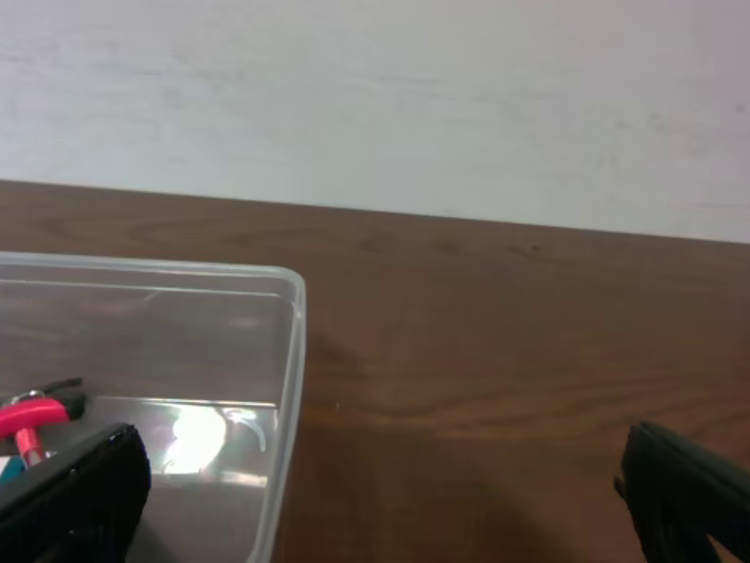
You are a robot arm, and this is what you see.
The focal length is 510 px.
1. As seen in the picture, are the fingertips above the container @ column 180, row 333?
No.
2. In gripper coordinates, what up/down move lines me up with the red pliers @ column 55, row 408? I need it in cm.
10.2 cm down.
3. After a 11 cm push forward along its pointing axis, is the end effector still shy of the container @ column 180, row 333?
yes
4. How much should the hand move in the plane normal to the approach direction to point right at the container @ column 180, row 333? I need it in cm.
11.6 cm left, 8.2 cm down.
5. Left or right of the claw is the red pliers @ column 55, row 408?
left
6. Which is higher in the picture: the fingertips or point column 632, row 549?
The fingertips.
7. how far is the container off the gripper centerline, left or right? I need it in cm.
11.6 cm left.
